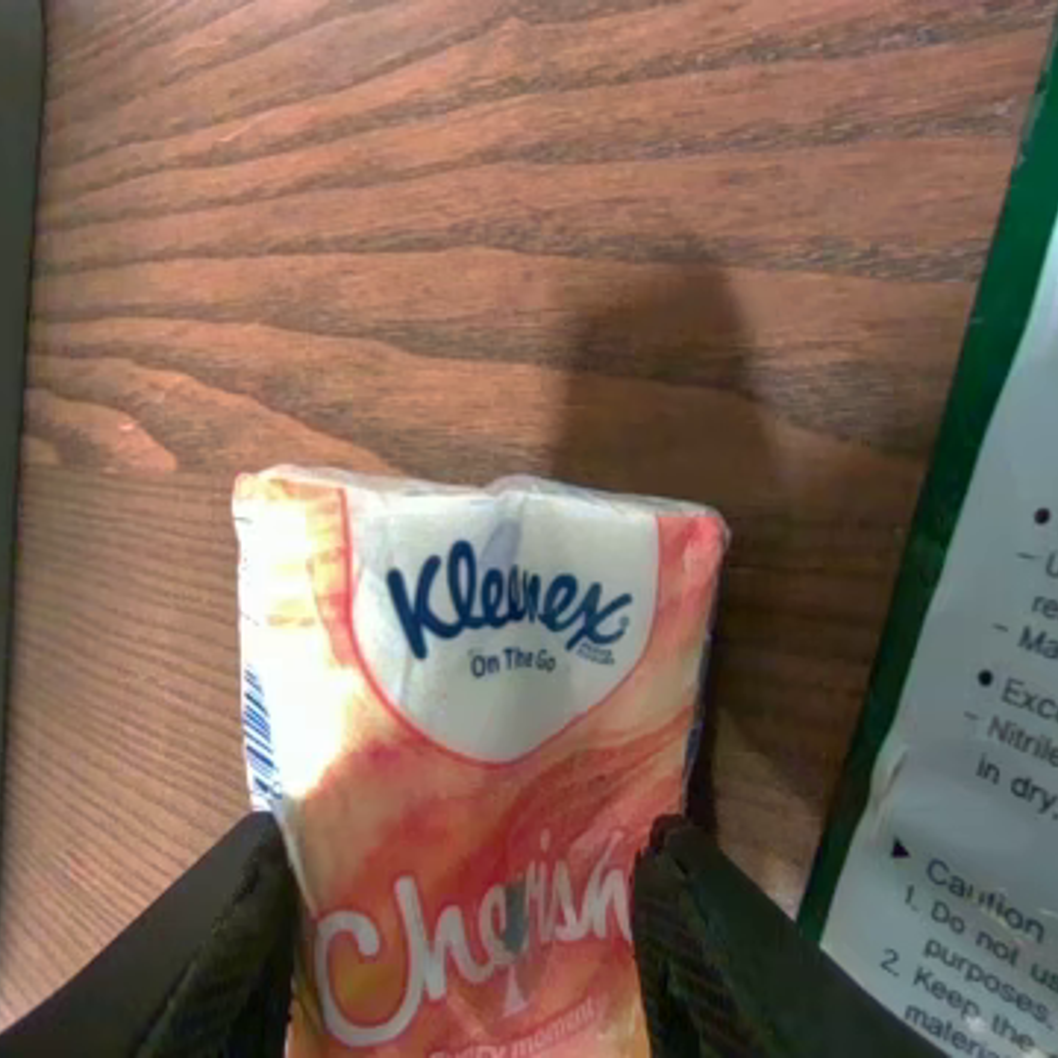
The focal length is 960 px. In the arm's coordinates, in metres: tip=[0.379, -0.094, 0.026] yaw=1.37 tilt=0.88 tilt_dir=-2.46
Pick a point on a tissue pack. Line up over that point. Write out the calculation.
Tissue pack: pixel (492, 733)
Going straight down, the gripper lands at: (443, 868)
Offset right in the image ≈ 0.010 m
Offset up in the image ≈ 0.015 m
Image right, in the arm's axes = (cos(yaw), sin(yaw)) = (cos(1.37), sin(1.37)) = (0.199, 0.980)
Image up, in the arm's axes = (-sin(yaw), cos(yaw)) = (-0.980, 0.199)
Move = offset right × image right + offset up × image up = 0.010 × (0.199, 0.980) + 0.015 × (-0.980, 0.199) = (-0.013, 0.013) m
Target = tip + move = (0.379, -0.094) + (-0.013, 0.013) = (0.366, -0.081) m
Length of the move = √((-0.013)² + 0.013²) = 0.018 m
Already lined up (within 0.02 m)? 0.018 < 0.02, so yes
